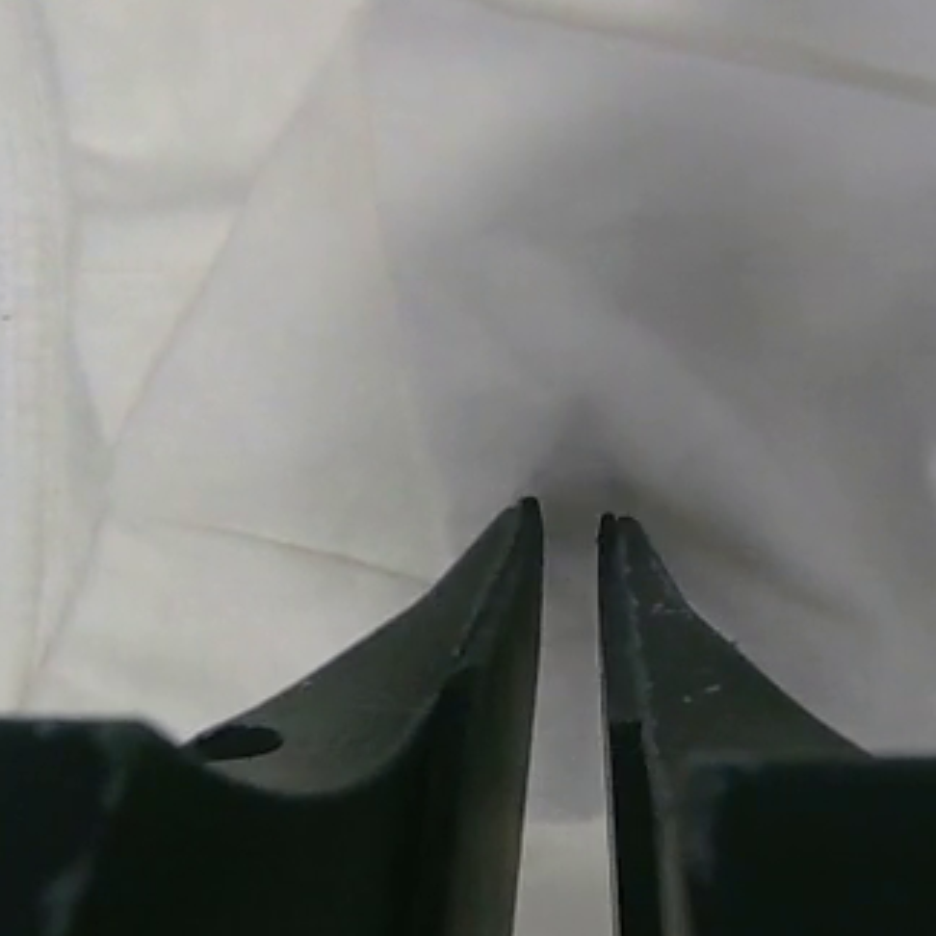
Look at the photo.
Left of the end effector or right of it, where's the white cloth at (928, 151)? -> Should be right.
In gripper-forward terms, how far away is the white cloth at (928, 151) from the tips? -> Approx. 3.7 centimeters.
